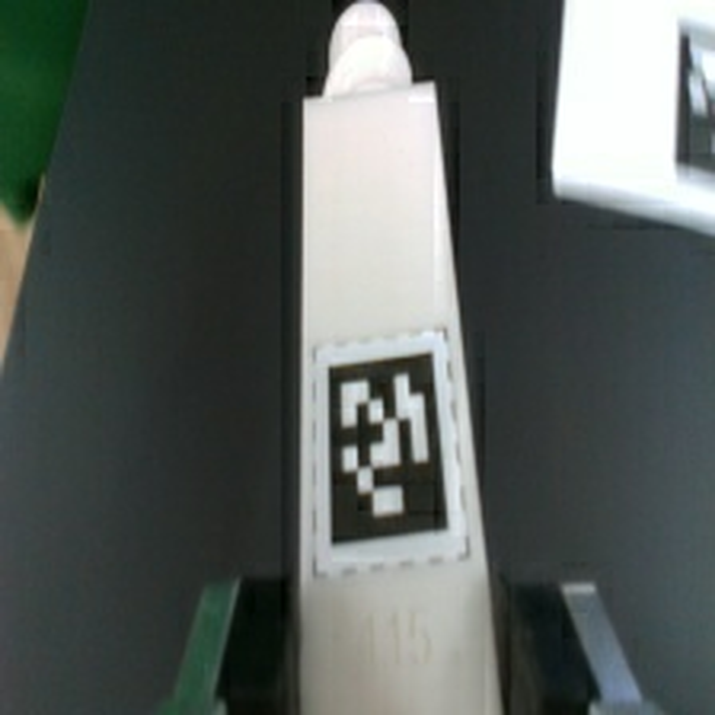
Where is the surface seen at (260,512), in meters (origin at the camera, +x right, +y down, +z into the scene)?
(-0.045, 0.040, 0.221)

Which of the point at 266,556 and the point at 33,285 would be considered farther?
the point at 33,285

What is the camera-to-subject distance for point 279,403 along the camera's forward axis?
0.228 m

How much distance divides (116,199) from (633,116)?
249mm

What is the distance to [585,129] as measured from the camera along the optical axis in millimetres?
240

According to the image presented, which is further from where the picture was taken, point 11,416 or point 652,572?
point 11,416

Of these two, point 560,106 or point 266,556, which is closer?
point 266,556

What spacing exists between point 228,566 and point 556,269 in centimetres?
16.5

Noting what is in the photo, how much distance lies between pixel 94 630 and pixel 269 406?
0.091 meters

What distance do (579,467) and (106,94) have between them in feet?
0.814

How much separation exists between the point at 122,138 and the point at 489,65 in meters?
0.183

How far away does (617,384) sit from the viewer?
0.222 meters

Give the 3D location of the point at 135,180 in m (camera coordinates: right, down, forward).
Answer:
(-0.111, -0.047, 0.248)

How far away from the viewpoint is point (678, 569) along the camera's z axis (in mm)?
210

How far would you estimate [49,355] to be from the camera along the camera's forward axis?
0.778 feet

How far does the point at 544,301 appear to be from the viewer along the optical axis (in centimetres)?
22.9

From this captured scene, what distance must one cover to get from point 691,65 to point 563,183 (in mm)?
72

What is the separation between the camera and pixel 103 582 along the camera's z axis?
0.724ft

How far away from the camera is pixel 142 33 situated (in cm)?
26.1

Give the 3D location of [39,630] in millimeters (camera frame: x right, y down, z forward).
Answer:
(-140, 68, 219)

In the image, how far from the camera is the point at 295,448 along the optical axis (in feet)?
0.738
